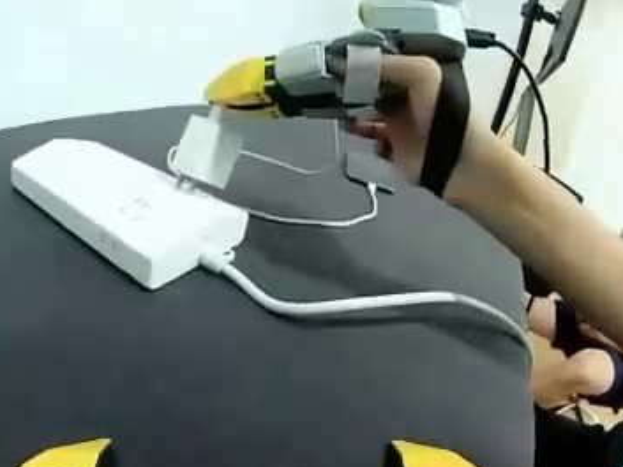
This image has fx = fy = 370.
range to the spot at pixel (129, 233)	206 mm
range to the spot at pixel (110, 432)	121 mm
range to the spot at pixel (413, 238)	418 mm
range to the spot at pixel (383, 418)	179 mm
range to the spot at pixel (45, 254)	201 mm
